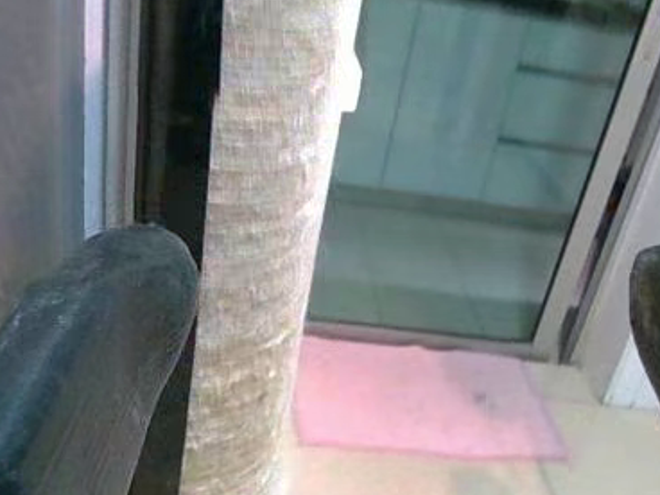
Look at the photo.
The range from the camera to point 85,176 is 5.5 in.
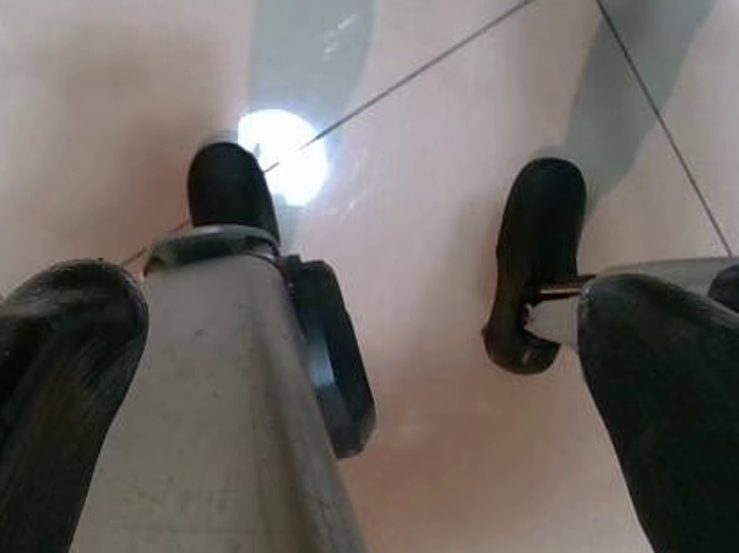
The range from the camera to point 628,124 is 26.5 in.
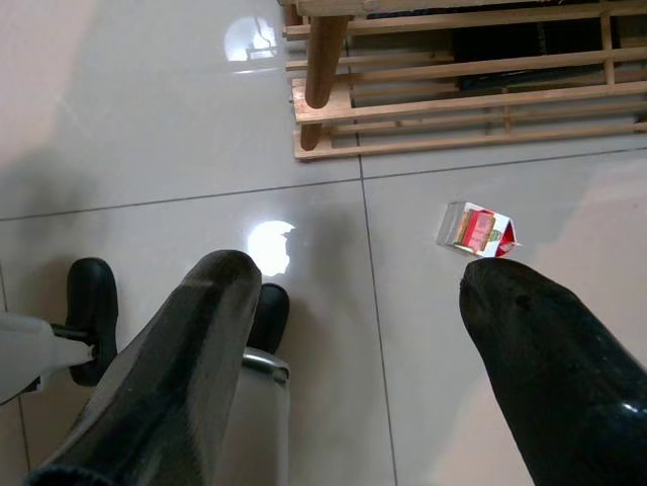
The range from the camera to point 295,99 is 15.3 in.
